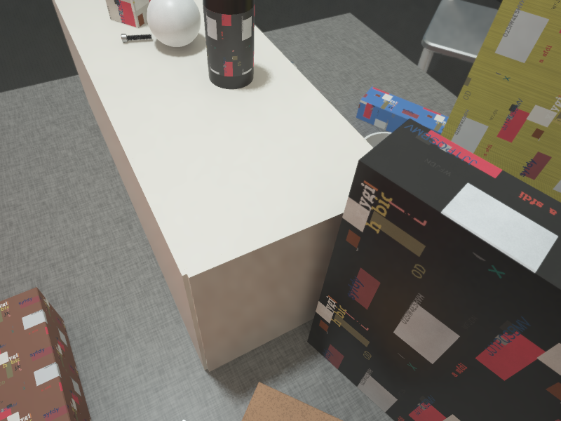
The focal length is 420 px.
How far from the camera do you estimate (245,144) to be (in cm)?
38.1

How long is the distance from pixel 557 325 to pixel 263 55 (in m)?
0.38

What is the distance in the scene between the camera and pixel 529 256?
0.21 m

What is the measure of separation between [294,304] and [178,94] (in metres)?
0.24

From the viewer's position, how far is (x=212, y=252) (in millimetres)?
307

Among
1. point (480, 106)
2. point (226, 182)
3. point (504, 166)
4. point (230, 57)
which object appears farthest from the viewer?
point (504, 166)

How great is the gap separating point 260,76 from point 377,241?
0.25 meters

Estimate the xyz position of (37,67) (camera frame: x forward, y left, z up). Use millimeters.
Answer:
(2058, 1182, 698)

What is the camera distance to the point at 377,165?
250mm

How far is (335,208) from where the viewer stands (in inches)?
13.39

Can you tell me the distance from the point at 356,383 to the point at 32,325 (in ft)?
1.05

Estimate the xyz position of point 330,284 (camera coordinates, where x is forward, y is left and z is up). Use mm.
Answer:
(362, -43, -63)

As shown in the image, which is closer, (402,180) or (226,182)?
(402,180)

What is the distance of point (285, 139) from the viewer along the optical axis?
0.39 metres

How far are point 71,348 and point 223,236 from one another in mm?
259

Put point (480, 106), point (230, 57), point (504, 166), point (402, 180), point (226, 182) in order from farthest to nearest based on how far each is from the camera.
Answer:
point (504, 166)
point (480, 106)
point (230, 57)
point (226, 182)
point (402, 180)

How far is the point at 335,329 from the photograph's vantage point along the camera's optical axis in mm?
404

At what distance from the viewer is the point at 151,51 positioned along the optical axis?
465mm

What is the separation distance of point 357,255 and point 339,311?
0.09 metres

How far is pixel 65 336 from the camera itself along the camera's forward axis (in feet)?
1.47

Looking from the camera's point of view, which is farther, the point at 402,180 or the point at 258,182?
the point at 258,182

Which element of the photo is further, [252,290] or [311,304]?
[311,304]

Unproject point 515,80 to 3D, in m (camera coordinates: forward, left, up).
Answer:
(0.489, -0.271, 0.150)
